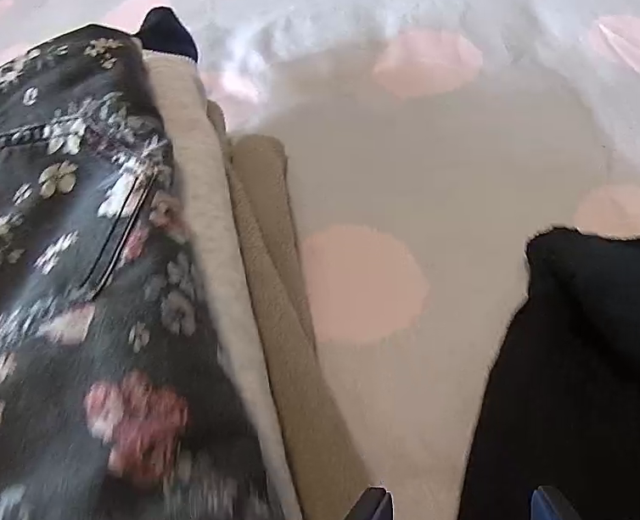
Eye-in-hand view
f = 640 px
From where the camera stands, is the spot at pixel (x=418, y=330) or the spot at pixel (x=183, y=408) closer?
The nearer one is the spot at pixel (x=183, y=408).

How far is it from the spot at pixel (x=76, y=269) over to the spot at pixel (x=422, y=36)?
Best guess: 30.8 centimetres.

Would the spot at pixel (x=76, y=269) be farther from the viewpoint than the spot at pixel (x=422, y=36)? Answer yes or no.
no

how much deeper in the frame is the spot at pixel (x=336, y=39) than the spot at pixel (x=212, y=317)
I'd say 21.4 centimetres.

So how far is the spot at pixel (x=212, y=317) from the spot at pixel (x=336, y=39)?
About 28.0 centimetres, straight-line.

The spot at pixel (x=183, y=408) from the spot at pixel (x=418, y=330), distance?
Roughly 14.8 centimetres in a straight line.

